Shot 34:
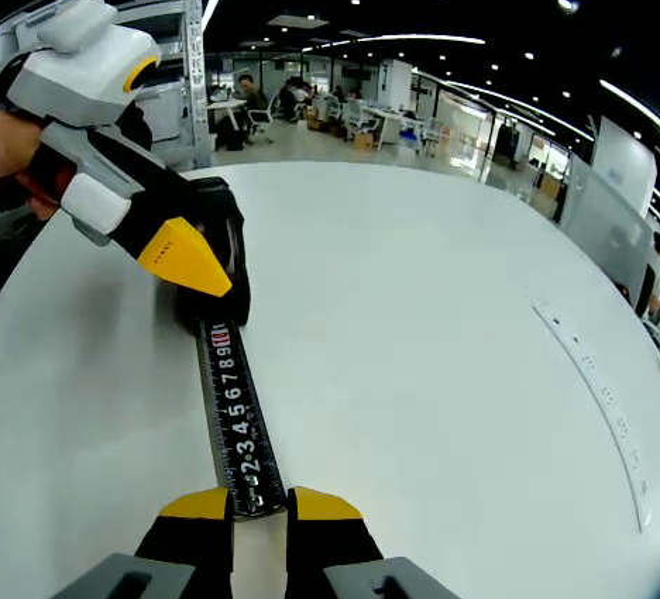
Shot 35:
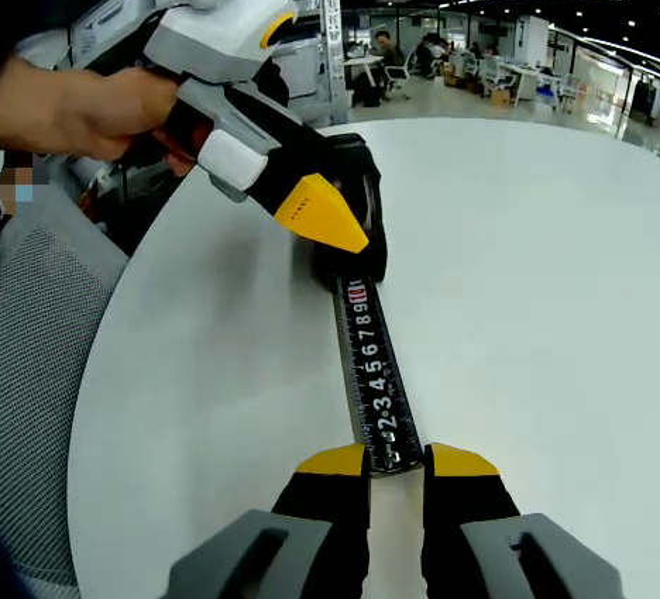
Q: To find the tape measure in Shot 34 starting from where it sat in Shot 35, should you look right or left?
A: Left
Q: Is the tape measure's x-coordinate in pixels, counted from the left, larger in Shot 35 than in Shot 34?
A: Yes
